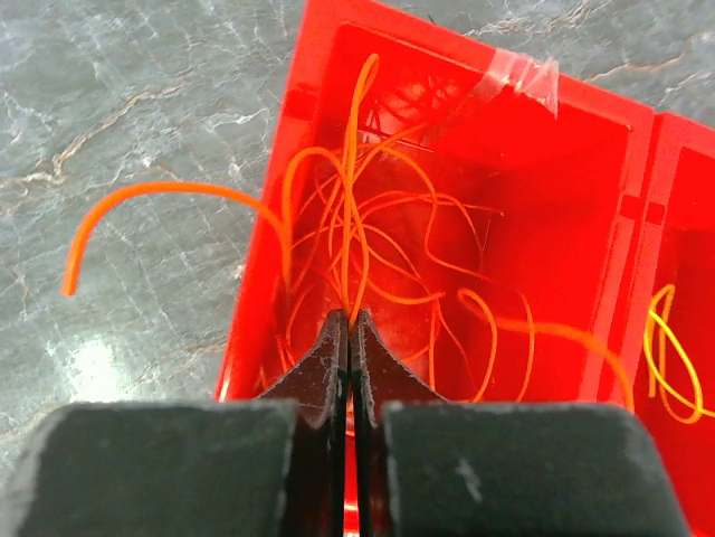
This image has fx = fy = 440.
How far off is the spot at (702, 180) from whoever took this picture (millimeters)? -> Approximately 169 millimeters.
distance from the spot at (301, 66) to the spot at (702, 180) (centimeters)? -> My estimate is 16 centimeters.
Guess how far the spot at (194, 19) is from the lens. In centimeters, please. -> Estimated at 18 centimeters.
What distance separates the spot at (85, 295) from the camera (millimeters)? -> That's 176 millimeters.
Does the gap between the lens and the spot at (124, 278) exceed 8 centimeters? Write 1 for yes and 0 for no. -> 1
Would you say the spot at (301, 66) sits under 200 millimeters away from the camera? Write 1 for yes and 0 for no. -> 1
